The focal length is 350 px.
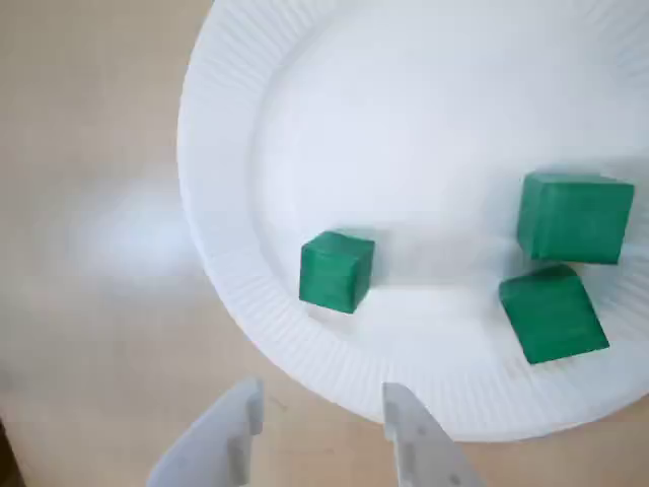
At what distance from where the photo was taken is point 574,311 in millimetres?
119

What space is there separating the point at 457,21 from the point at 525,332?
0.112m

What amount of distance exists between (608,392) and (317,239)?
11.9cm

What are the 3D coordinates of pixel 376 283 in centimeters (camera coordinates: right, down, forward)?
(3.7, 0.8, 16.0)

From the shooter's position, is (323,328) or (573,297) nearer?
(573,297)

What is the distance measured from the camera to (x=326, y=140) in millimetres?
150

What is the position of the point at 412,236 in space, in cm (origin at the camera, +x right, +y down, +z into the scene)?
(4.9, -1.3, 15.0)

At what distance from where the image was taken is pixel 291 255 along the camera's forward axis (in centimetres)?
16.8

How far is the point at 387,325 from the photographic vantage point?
16.3cm

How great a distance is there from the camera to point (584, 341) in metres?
0.119

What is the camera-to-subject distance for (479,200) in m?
0.137

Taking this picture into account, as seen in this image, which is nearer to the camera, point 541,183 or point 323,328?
point 541,183

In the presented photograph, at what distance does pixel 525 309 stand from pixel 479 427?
0.180 ft

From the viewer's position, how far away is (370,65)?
136mm

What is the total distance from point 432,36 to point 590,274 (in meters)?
0.104

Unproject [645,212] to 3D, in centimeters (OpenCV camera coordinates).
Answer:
(12.0, -1.8, 11.8)

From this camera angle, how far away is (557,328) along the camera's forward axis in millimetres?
122

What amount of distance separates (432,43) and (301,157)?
6.3 centimetres

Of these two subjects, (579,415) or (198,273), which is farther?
(198,273)

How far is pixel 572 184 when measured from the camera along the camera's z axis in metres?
0.108

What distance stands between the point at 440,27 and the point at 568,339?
4.63 inches
